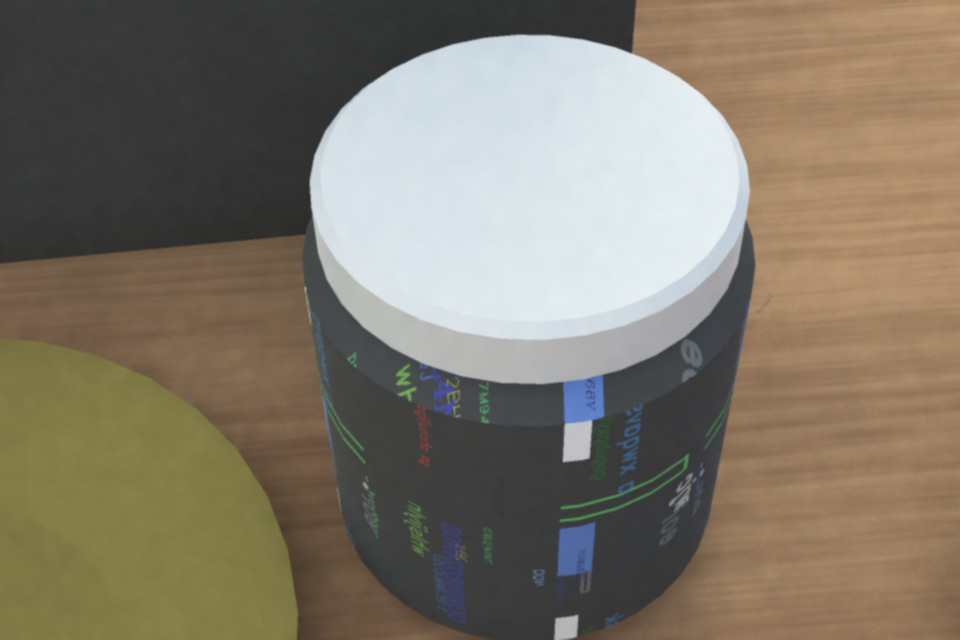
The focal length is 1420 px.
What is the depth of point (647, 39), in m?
0.423
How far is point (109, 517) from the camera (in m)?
0.305
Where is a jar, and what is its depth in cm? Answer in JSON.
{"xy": [527, 328], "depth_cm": 22.0}
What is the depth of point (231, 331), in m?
0.350
